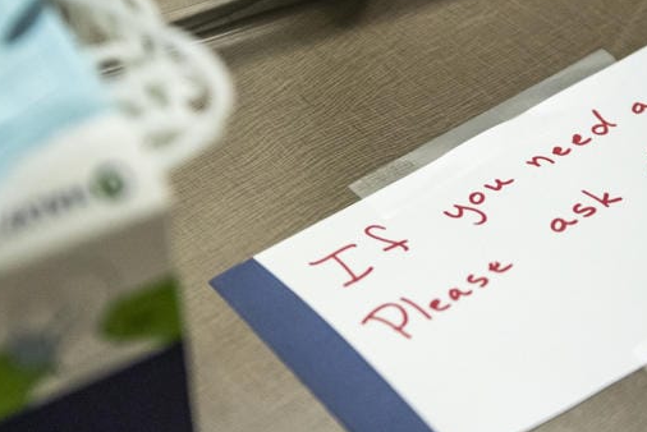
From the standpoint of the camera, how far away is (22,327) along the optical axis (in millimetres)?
388

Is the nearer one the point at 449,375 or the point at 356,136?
the point at 449,375

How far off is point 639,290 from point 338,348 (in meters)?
0.13

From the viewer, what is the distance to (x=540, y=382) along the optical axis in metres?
0.54

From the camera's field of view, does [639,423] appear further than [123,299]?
Yes

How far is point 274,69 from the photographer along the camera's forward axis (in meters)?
0.67

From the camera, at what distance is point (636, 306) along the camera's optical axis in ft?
1.83

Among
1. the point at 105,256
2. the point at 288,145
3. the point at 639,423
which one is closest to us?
the point at 105,256

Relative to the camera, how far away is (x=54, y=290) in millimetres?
385

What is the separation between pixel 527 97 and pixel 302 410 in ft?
0.67

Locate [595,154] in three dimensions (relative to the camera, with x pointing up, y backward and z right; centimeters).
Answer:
(3, -62, 12)

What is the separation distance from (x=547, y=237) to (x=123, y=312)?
0.24 meters

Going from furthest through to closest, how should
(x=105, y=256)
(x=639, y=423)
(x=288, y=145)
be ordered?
(x=288, y=145), (x=639, y=423), (x=105, y=256)

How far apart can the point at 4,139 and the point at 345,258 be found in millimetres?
227

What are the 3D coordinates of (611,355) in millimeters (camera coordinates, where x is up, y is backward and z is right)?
(-56, -543, 114)

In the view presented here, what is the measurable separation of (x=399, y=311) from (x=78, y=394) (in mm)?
176

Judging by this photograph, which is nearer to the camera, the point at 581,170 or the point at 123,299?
the point at 123,299

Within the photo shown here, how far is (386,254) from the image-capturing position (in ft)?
1.91

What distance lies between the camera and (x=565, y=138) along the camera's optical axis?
63cm

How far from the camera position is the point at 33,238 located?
370mm

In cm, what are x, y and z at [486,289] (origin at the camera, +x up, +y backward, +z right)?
(-3, -57, 7)

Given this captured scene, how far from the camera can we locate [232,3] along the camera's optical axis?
27.6 inches

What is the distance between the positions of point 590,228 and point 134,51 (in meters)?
0.25
